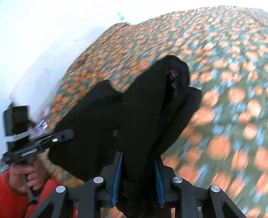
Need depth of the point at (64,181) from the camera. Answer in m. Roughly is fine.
0.40 meters
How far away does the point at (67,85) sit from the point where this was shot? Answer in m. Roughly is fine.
0.81 meters
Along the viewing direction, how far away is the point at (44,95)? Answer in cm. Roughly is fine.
98 centimeters
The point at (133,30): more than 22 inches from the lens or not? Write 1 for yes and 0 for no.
1
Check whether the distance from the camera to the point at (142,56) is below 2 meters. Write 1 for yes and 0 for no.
1
